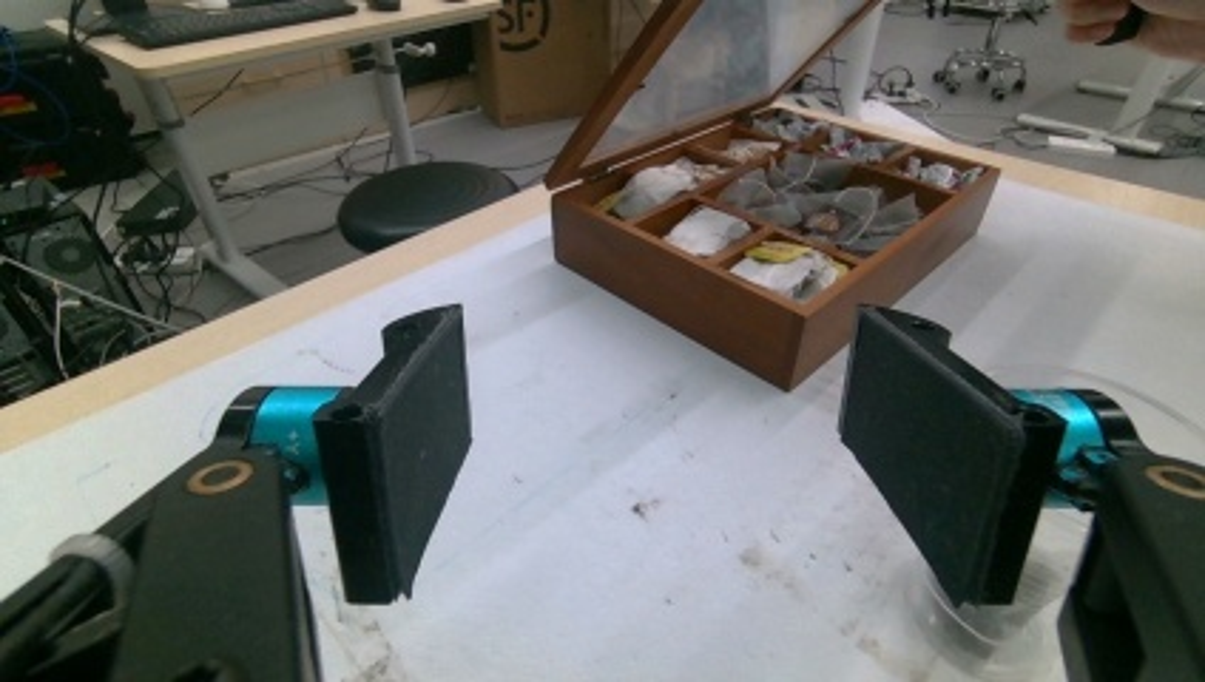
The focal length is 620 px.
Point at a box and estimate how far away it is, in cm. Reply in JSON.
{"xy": [720, 52], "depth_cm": 40.4}
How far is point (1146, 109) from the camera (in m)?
2.309
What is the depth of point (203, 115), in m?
1.487
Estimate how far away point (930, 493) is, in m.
0.086
